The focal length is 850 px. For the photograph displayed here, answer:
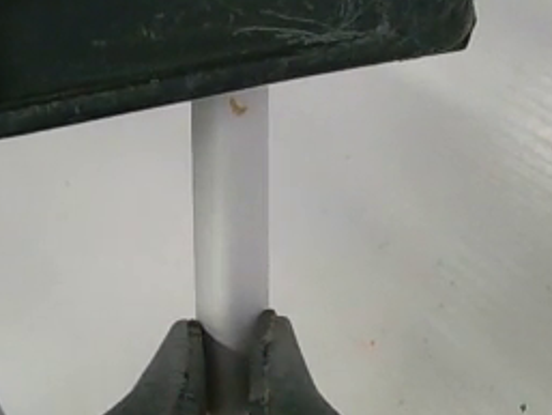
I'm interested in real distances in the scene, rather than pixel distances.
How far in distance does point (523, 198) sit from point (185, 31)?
17.9 cm

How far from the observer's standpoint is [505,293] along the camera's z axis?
265 millimetres

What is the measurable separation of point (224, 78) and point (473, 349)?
17.6 cm

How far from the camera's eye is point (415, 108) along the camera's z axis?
303 millimetres

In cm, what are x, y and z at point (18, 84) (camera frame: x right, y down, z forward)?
(-3.5, -1.7, 11.7)

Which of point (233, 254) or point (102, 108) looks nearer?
point (102, 108)

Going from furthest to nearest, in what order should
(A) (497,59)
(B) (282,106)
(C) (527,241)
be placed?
(B) (282,106), (A) (497,59), (C) (527,241)

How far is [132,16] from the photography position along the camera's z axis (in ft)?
0.379

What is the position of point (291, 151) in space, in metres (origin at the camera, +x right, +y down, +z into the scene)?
(0.006, -0.022, 0.335)

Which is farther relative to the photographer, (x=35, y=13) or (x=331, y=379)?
(x=331, y=379)

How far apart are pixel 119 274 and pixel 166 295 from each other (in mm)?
34

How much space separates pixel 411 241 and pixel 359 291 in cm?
2.6

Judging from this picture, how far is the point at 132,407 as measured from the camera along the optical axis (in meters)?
0.101

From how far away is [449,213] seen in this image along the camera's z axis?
0.284 meters

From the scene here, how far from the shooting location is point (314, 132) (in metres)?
0.329

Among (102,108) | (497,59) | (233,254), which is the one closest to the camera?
(102,108)

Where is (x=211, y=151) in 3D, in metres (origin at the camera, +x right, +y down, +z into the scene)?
(-0.010, -0.009, 0.133)

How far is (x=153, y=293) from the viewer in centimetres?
36.2

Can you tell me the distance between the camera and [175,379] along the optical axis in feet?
0.360

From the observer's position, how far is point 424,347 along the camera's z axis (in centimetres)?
27.8

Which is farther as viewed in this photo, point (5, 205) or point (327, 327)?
point (5, 205)

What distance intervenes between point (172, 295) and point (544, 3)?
0.601 feet

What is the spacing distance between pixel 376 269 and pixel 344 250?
0.016 metres
